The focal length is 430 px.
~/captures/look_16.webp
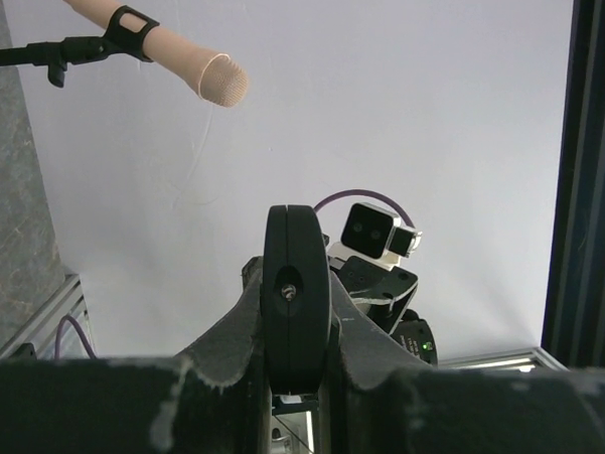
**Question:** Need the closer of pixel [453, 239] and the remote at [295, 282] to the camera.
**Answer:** The remote at [295, 282]

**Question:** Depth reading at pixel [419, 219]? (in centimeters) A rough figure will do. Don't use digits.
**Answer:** Eighty-four centimetres

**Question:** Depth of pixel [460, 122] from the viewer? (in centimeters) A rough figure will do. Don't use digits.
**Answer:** Seventy-nine centimetres

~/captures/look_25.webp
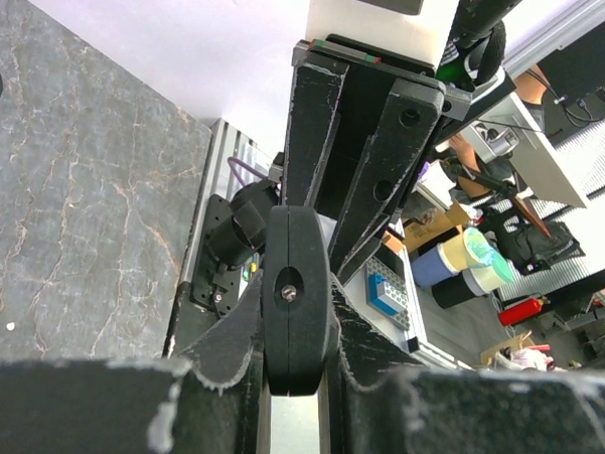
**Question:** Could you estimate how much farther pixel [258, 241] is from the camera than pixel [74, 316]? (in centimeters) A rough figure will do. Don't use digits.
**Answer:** Eleven centimetres

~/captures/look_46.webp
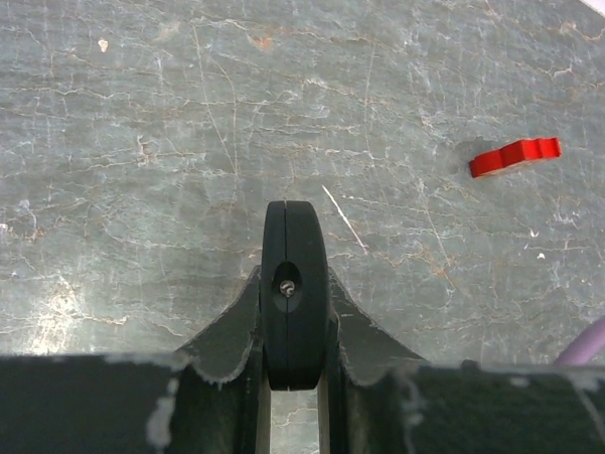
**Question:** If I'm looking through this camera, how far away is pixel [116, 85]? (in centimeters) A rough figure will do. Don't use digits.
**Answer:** Thirty-two centimetres

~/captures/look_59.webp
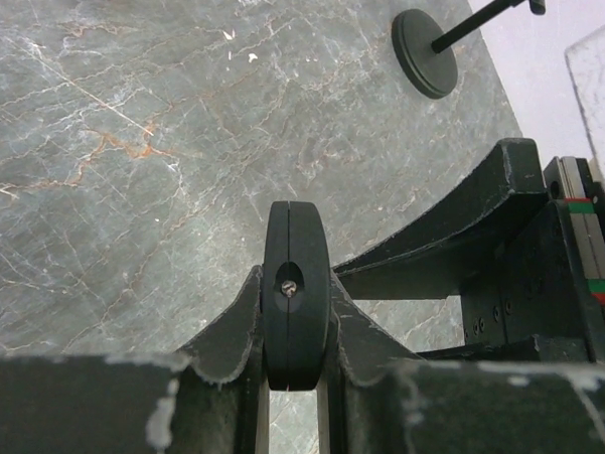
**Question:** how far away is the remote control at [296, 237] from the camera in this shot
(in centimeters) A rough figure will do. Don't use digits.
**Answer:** Nine centimetres

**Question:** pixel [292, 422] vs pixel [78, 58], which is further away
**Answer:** Pixel [292, 422]

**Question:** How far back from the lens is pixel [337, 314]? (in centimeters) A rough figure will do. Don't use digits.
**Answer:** Ten centimetres

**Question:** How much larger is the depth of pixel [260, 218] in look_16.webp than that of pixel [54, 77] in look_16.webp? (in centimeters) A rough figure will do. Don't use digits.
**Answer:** Thirty-seven centimetres

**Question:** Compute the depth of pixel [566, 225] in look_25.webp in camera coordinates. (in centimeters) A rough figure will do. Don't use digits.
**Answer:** Three hundred seventy centimetres

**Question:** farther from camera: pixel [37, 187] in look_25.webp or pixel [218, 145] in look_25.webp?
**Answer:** Pixel [218, 145] in look_25.webp

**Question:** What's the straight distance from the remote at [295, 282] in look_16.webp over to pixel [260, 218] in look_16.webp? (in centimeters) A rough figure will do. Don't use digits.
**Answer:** Seventy-one centimetres

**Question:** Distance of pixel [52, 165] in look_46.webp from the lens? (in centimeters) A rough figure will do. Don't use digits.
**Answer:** Twenty-nine centimetres

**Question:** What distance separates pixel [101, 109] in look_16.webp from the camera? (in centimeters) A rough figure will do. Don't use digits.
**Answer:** Seventy centimetres

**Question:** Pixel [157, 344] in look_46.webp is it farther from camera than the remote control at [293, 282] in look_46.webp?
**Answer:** Yes

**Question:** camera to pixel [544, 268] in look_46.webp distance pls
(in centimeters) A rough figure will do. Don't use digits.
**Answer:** Forty-five centimetres

